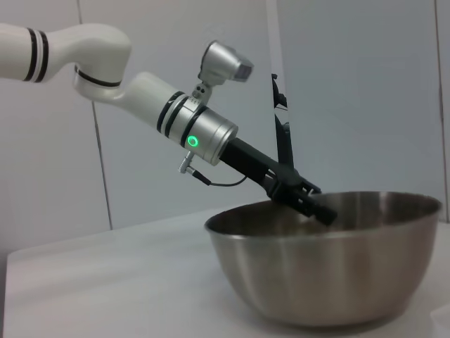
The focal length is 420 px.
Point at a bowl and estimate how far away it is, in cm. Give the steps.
Position in the image: (330, 261)
Endpoints: (223, 269), (433, 249)
Apparent size = √((433 − 223)² + (269 − 249)²) = 211 px
True size ≈ 19.2 cm
Distance = focal length × true size / apparent size = 420 × 19.2 / 211 = 38.2 cm
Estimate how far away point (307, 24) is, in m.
0.869
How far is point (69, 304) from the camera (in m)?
0.542
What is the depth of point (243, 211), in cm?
51.5
